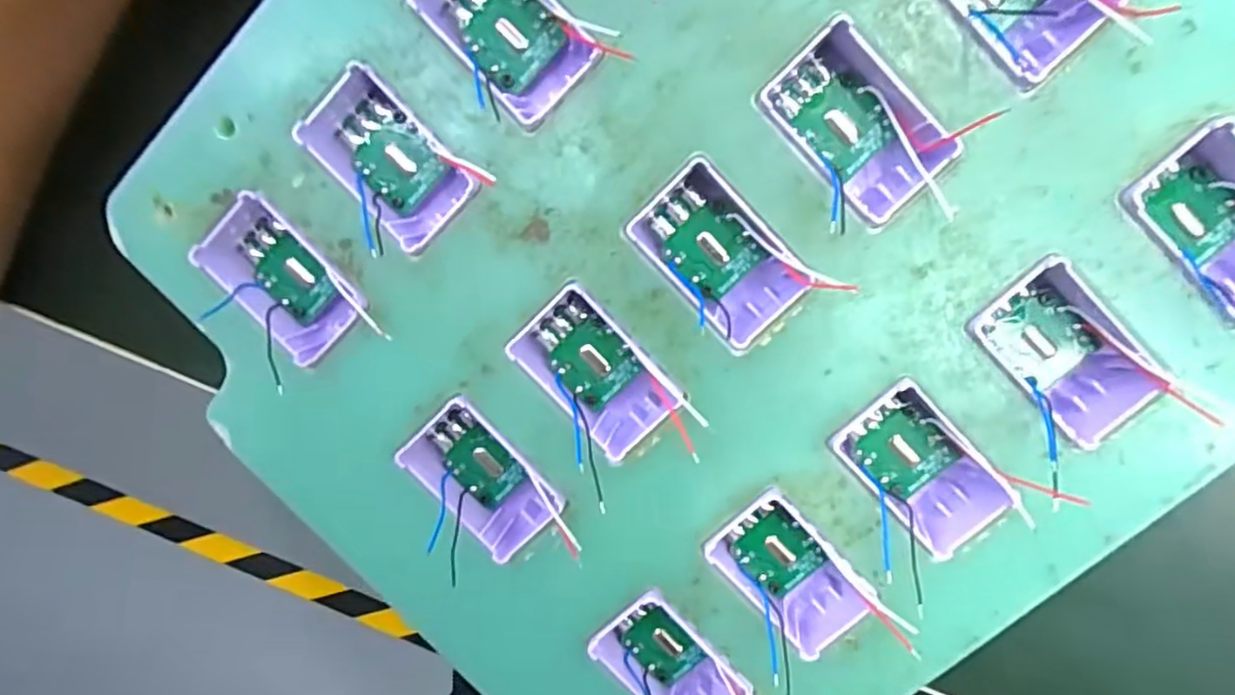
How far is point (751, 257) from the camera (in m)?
0.112
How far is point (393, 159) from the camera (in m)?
0.114
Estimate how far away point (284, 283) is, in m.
0.117
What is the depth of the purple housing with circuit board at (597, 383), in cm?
12.3
